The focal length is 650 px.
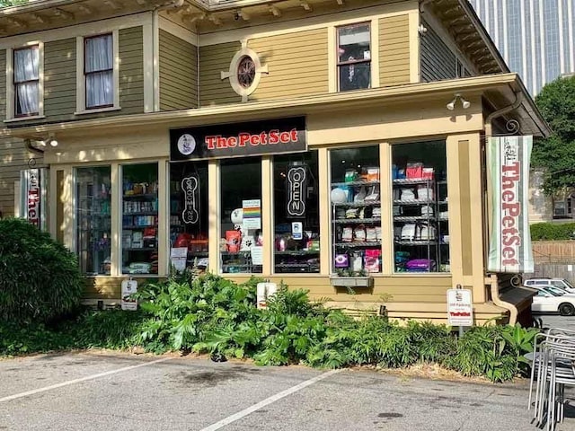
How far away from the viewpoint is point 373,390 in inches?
329

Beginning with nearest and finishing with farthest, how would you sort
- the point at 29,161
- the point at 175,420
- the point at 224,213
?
the point at 175,420 < the point at 224,213 < the point at 29,161

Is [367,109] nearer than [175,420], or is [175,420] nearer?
[175,420]

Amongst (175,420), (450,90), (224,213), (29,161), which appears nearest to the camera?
(175,420)

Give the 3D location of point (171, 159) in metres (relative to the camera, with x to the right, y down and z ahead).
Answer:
(-2.32, -1.12, 12.93)

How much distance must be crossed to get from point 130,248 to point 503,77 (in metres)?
7.90

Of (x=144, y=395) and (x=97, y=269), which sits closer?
(x=144, y=395)

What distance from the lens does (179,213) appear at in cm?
1306

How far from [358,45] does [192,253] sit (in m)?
6.03

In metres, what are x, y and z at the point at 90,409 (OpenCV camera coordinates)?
(-2.29, 2.24, 7.51)

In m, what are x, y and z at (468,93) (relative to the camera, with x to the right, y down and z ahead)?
(2.93, -1.97, 10.48)

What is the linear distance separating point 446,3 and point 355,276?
23.8ft

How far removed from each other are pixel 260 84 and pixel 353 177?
4835mm

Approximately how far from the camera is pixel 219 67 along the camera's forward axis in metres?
15.9

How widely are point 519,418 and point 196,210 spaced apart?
25.1ft

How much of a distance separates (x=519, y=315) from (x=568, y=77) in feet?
159

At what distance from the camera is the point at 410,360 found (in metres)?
9.55

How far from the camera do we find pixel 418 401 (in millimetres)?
7758

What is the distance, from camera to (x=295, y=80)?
1505cm

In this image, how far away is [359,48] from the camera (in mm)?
14602

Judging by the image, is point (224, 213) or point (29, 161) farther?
point (29, 161)

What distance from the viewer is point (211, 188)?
12.7 meters

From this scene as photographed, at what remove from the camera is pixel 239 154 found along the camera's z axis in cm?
1233
